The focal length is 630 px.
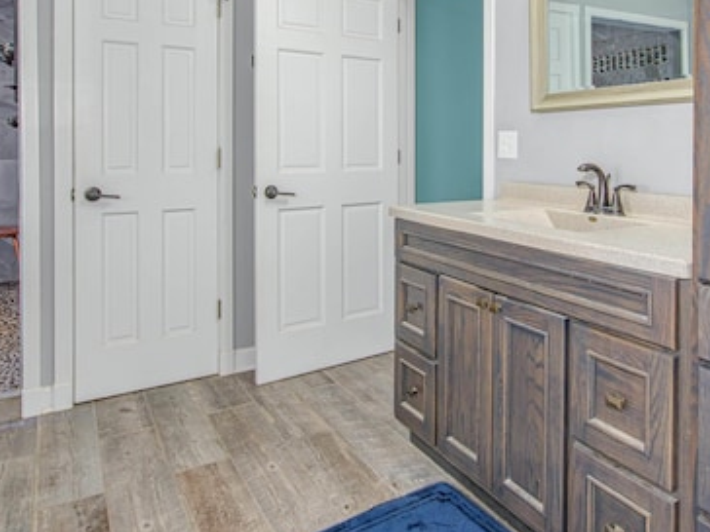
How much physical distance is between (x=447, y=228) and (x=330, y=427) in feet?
3.68

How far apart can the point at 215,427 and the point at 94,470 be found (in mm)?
474

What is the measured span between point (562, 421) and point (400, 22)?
8.54 feet

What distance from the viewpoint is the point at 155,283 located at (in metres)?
3.23

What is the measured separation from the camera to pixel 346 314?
3.49 metres

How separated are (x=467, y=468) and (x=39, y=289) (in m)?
2.08

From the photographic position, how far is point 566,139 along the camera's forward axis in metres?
2.32

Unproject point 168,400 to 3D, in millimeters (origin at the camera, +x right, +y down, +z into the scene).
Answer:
(-845, 614, 3124)

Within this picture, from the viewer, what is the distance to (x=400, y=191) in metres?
3.60

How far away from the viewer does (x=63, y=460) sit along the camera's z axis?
8.46ft

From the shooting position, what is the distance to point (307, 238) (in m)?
3.32

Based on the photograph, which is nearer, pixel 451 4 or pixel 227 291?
pixel 227 291

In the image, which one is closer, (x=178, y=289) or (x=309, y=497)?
(x=309, y=497)

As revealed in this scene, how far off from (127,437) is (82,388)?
1.70 feet

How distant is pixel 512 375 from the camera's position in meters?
1.77

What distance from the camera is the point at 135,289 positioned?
3194mm

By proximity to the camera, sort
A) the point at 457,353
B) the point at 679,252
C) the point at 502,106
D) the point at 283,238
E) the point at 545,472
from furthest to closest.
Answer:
the point at 283,238 → the point at 502,106 → the point at 457,353 → the point at 545,472 → the point at 679,252

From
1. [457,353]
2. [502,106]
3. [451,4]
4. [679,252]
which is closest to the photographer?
[679,252]

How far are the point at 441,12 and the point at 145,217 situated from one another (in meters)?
2.26

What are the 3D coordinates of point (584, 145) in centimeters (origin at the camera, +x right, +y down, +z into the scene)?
(86, -45, 223)

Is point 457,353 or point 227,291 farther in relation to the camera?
point 227,291

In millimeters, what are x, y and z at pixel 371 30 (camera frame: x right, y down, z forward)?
(96, -1288, 3357)

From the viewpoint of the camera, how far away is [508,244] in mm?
1747
